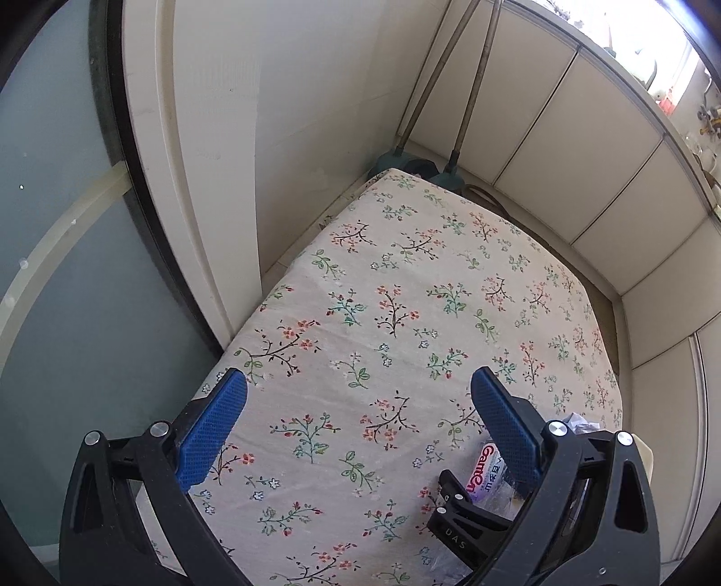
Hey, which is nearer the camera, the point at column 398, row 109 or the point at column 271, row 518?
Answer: point at column 271, row 518
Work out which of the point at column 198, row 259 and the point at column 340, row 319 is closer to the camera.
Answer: point at column 198, row 259
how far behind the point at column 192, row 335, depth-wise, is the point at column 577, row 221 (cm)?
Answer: 56.6
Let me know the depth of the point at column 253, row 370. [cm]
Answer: 23.0
